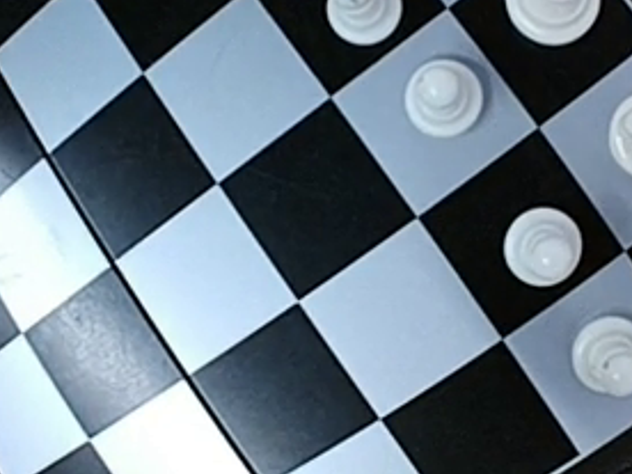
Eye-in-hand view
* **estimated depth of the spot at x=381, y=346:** 16.6 cm
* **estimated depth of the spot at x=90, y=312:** 18.0 cm
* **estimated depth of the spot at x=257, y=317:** 17.1 cm
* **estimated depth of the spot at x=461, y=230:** 16.0 cm
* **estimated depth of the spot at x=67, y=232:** 18.0 cm
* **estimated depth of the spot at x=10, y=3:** 18.0 cm
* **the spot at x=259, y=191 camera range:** 16.9 cm
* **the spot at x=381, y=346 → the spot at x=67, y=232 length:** 7.8 cm
